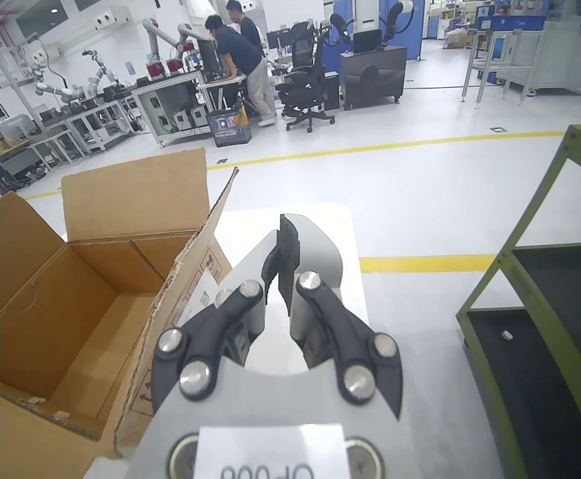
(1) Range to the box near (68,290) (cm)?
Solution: 37.4 centimeters.
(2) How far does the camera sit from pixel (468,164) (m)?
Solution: 1.686 meters.
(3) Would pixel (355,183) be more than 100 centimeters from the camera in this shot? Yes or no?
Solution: Yes.
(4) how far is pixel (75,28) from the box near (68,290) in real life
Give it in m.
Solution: 6.837 meters.
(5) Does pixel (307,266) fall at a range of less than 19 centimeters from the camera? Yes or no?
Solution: Yes.
